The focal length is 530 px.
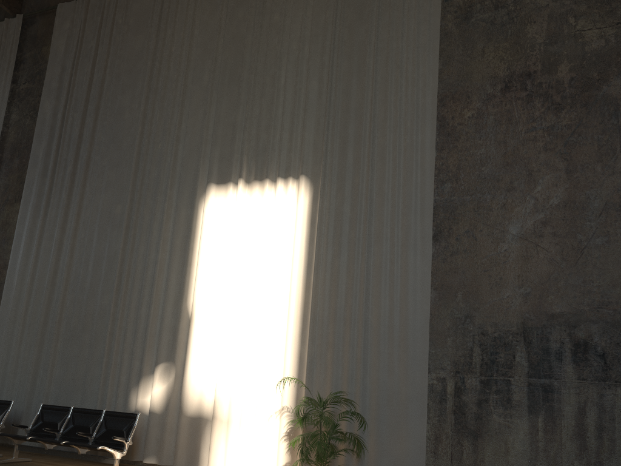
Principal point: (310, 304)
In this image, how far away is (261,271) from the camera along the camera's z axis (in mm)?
7854

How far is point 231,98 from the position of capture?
870cm

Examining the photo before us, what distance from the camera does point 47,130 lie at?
10152 mm

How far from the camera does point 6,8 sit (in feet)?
36.8

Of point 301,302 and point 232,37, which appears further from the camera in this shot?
point 232,37

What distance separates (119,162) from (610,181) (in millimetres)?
7606

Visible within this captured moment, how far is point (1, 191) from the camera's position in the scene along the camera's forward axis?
34.7 ft

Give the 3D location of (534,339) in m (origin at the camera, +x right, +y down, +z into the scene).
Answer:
(2.71, 0.42, 6.45)

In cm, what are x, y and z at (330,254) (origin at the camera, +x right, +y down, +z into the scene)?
(28, -71, 750)

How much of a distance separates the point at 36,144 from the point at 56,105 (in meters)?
0.84

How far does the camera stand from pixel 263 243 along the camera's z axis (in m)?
7.92

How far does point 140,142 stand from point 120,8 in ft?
9.89

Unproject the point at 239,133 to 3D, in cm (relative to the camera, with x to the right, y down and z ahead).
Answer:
(-113, -273, 851)

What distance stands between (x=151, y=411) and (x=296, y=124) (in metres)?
4.87

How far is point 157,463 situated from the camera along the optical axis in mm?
7864

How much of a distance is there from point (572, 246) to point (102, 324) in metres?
7.07

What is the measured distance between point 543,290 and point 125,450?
18.7 feet

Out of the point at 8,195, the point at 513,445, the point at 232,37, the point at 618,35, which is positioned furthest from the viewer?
the point at 8,195

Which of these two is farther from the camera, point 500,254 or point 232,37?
point 232,37

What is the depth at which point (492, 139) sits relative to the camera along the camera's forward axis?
23.4 ft

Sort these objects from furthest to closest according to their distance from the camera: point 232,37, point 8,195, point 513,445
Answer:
point 8,195
point 232,37
point 513,445

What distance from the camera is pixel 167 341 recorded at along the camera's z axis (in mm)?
8213

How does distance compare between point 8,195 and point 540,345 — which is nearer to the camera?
point 540,345
